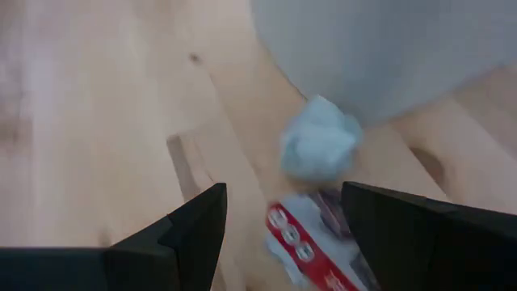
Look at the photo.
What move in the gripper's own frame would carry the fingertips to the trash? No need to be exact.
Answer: 17mm to the right, 15mm up, 16mm forward.
